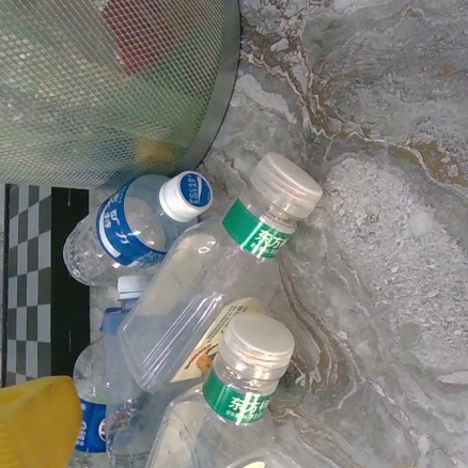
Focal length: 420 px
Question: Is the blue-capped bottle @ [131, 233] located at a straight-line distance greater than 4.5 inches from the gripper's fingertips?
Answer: Yes.

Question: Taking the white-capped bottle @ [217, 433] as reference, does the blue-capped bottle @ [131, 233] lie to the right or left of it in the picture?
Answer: Left.

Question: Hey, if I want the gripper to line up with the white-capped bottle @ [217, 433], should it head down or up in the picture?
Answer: Down.

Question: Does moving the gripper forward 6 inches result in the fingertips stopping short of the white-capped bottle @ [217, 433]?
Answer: No.

